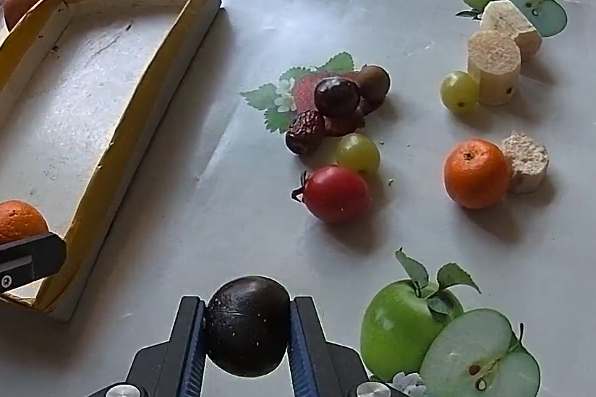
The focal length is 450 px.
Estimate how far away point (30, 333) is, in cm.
24.9
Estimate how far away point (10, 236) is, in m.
0.176
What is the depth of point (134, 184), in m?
0.288
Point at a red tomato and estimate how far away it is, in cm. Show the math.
Pixel: (333, 191)
Edges: (309, 173), (360, 214)
Size in pixels = √((360 − 309)² + (214 − 173)²) = 65 px
Physical size ≈ 3.3 cm
Depth = focal length × physical size ÷ size in pixels = 450 × 3.3 ÷ 65 = 22.8 cm
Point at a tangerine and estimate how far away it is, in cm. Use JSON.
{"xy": [478, 172], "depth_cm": 19.4}
